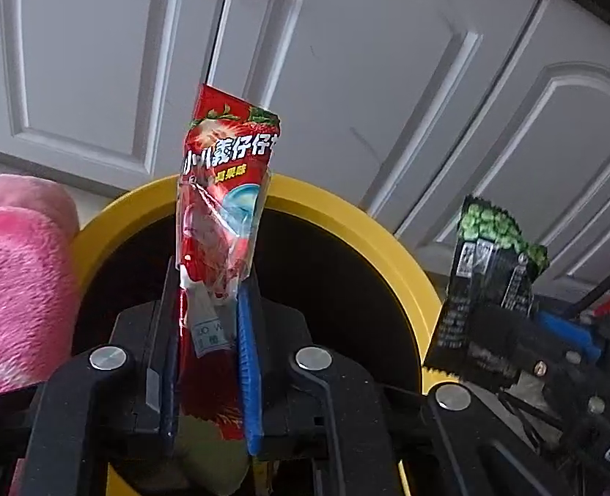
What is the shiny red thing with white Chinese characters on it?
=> It is a food or snack wrapper.
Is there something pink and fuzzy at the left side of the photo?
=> Yes, there is a pink, fuzzy item at the left edge.
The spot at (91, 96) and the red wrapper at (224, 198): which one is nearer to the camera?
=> The red wrapper at (224, 198)
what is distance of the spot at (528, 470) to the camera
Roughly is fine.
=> Approx. 0.06 m
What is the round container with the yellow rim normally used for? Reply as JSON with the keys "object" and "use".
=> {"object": "bin", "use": "holding things such as trash"}
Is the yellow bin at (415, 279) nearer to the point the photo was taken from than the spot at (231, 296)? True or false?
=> False
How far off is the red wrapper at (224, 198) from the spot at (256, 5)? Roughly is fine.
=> Approx. 0.48 m
